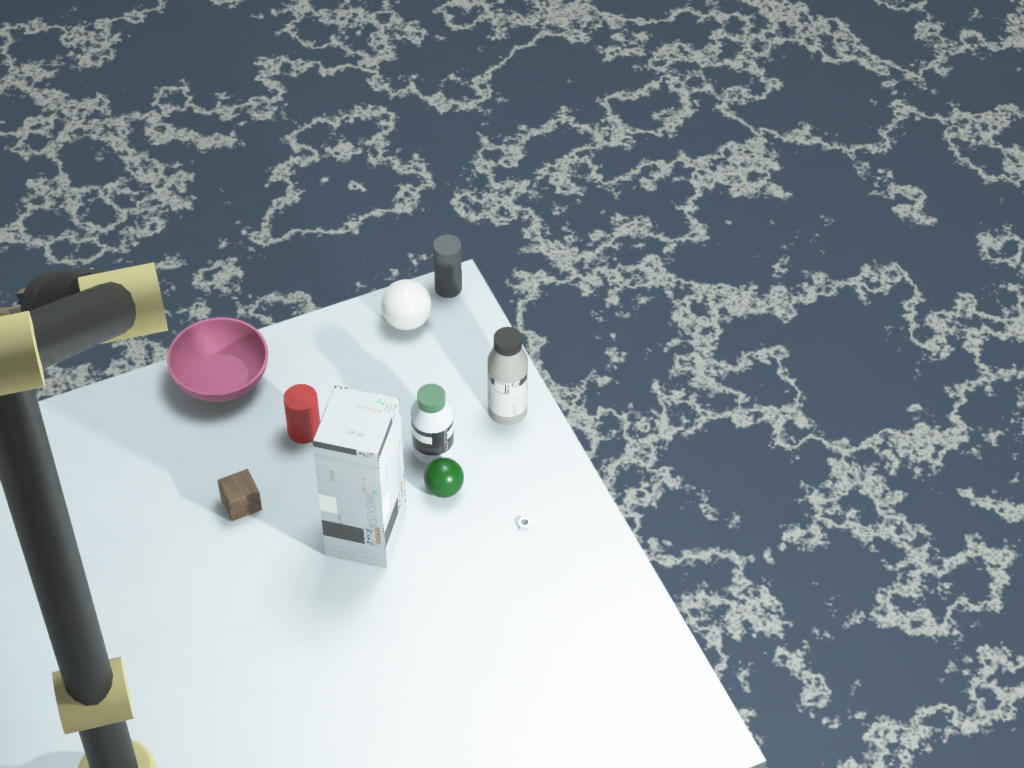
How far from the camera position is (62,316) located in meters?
1.596

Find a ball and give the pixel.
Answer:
[443,477]

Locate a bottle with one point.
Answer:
(432,424)

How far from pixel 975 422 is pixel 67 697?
6.219 feet

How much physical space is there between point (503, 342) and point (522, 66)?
68.99 inches

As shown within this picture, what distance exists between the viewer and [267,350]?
2.330 metres

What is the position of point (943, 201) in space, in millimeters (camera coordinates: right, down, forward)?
(748, -316, 3683)

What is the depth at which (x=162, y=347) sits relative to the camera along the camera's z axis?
347.2cm

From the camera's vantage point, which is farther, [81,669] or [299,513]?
[299,513]

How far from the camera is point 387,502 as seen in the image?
2129 millimetres

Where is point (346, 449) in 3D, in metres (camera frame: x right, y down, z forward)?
(-0.160, 0.063, 2.049)

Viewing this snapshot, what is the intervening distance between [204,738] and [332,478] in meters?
0.282

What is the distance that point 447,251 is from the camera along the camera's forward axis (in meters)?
2.374

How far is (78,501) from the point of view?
2248mm

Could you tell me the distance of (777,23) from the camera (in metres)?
3.969

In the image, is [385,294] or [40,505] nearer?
[40,505]

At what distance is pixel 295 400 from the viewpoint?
7.413ft

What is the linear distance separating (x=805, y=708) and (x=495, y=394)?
3.280ft

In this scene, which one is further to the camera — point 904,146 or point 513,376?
point 904,146
